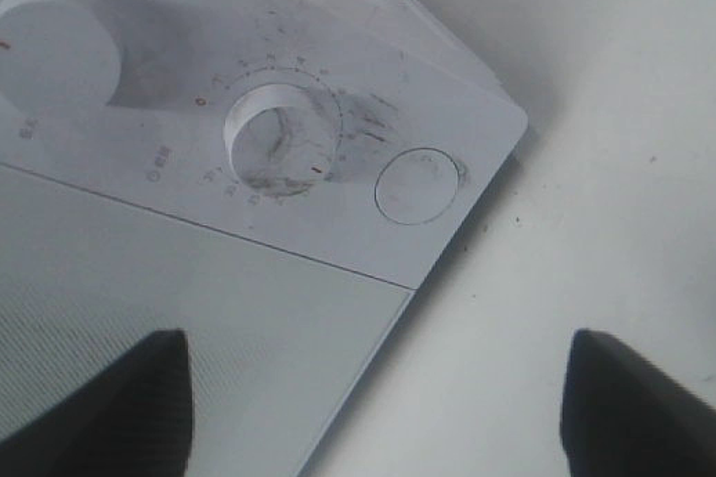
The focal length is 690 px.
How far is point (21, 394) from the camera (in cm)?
28.2
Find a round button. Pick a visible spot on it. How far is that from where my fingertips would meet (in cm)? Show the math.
Where the fingertips would meet: at (376, 380), depth ~ 12.0 cm
Round button: at (418, 187), depth ~ 27.8 cm
Ahead = object depth - fingertip depth = 27.8 - 12.0 = 15.8 cm
Right of the fingertips ~ 1.7 cm
Down from the fingertips ~ -3.7 cm
Total distance = sqrt(ahead**2 + right**2 + down**2) = sqrt(15.8**2 + 1.7**2 + (-3.7)**2) = 16.3 cm
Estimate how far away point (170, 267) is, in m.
0.269
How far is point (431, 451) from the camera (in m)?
0.295
